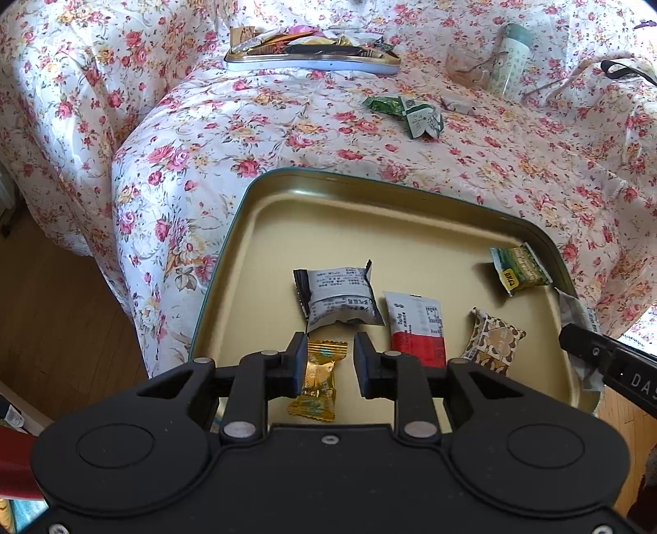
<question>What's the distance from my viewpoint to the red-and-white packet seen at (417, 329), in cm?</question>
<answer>21.0</answer>
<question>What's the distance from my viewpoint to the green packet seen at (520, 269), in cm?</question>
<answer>25.5</answer>
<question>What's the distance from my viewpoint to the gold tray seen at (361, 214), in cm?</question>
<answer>27.6</answer>
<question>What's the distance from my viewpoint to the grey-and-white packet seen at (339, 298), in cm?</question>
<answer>19.9</answer>
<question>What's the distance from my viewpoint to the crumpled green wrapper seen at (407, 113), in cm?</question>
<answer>33.9</answer>
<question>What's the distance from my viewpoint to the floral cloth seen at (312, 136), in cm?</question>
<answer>31.8</answer>
